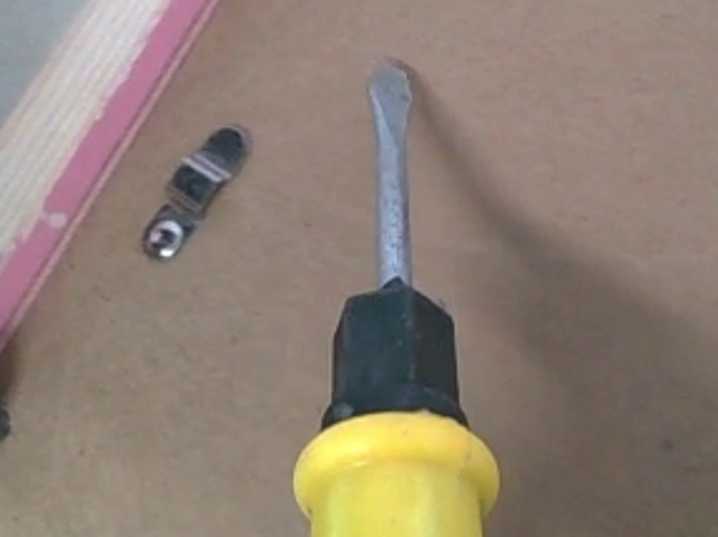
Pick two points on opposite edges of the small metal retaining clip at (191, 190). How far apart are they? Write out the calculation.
True span ≈ 2.4 cm
Edge pixels: (145, 254), (237, 128)
Apparent span = √((237 - 145)² + (254 - 128)²) = 156 px
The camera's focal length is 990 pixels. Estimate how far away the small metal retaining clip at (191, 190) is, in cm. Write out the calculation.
Distance from the camera = focal length · true span / apparent span = 990 · 2.4 / 156 = 15.2 cm
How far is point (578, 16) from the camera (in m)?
0.142
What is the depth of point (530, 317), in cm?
13.0
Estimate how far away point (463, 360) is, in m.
0.130
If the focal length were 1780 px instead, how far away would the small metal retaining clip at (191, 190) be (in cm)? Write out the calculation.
Distance from the camera = focal length · true span / apparent span = 1780 · 2.4 / 156 = 27.4 cm
